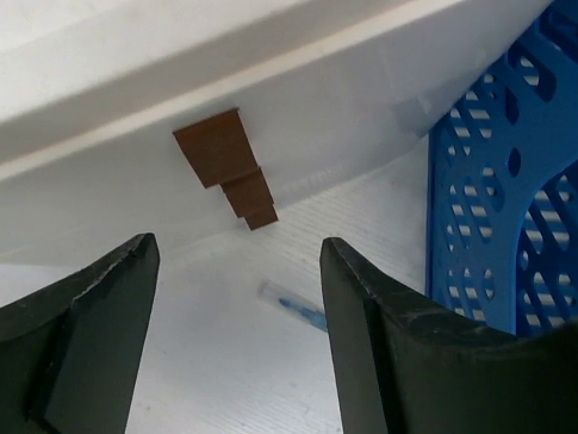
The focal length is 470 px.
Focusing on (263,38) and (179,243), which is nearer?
(263,38)

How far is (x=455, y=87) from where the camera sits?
222 millimetres

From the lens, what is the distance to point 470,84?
9.13 inches

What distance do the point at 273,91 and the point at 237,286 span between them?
8.83 inches

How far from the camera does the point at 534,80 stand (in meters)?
0.203

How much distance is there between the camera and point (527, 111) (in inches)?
8.12

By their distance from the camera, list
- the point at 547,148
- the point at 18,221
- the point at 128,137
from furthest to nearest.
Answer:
the point at 547,148 > the point at 18,221 > the point at 128,137

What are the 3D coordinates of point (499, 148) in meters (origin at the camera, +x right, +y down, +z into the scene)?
(0.101, -0.033, 0.230)

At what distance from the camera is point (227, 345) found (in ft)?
1.095

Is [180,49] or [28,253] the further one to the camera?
[28,253]

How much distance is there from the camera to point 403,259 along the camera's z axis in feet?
1.116

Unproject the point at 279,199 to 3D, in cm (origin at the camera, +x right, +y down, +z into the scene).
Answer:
(-0.7, -1.1, 30.1)

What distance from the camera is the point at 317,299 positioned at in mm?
337

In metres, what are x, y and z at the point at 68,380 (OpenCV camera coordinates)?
(-0.040, 0.029, 0.082)

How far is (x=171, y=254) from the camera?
1.126ft

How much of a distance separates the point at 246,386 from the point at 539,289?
0.651ft

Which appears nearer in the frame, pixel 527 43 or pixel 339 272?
pixel 339 272

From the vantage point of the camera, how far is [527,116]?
20.6 centimetres

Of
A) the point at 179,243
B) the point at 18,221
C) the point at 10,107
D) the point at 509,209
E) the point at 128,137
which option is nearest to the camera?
the point at 10,107

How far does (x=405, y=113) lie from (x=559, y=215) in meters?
0.118

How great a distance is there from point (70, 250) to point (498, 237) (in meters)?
0.211

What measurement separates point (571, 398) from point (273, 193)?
0.240 meters

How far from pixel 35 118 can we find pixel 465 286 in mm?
234
